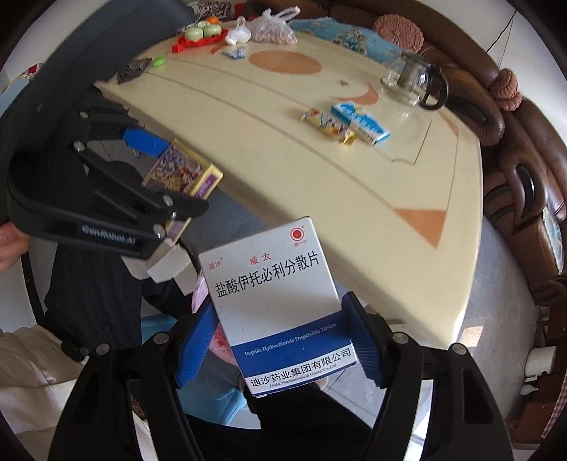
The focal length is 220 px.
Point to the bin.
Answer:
(201, 294)

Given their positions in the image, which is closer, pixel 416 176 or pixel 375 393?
pixel 416 176

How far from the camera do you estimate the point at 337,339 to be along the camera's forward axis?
9.9 centimetres

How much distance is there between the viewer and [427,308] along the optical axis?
24.9cm

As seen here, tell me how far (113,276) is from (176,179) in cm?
24.0

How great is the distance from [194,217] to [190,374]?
0.361ft

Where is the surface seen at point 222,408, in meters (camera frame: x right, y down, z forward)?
(-0.138, 0.401, 0.389)

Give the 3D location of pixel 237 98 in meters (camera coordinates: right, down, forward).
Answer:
(-0.085, -0.281, 0.362)

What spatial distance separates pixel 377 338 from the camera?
0.074m

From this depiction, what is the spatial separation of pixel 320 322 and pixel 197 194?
11.8 centimetres

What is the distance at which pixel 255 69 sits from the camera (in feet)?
1.376

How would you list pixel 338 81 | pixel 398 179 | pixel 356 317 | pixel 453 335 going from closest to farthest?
pixel 356 317
pixel 453 335
pixel 398 179
pixel 338 81

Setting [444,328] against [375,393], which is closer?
[444,328]

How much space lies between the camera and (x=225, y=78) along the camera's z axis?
39.4 centimetres

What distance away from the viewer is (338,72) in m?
0.460

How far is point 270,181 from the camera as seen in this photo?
0.293m

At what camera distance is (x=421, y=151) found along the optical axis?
0.371m

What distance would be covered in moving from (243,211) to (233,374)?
0.569m
